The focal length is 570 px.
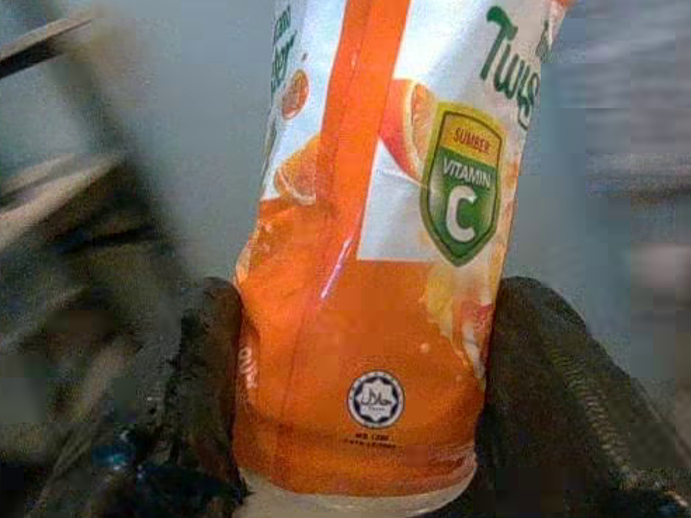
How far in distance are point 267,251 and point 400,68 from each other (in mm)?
32

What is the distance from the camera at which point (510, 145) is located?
8.3 cm

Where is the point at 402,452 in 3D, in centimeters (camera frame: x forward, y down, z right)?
(8.3, 2.8, 0.8)

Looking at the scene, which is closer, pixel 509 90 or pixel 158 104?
pixel 509 90

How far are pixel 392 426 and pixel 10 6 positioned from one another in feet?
3.385

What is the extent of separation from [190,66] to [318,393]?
0.828m

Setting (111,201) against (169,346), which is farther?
(111,201)

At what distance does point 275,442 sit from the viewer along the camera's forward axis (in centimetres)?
8.3

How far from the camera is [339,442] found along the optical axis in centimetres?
8.2

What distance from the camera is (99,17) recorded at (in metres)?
0.830

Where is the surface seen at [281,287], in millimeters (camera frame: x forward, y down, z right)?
(82, 4, -9)

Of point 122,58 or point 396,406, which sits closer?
point 396,406

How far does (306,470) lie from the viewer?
8.3cm

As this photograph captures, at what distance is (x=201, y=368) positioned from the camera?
0.237 feet

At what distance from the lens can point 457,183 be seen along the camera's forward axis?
0.260 ft

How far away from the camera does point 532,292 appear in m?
0.088

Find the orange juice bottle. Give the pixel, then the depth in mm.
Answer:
[393, 197], 78 mm

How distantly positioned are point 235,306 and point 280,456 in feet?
0.076
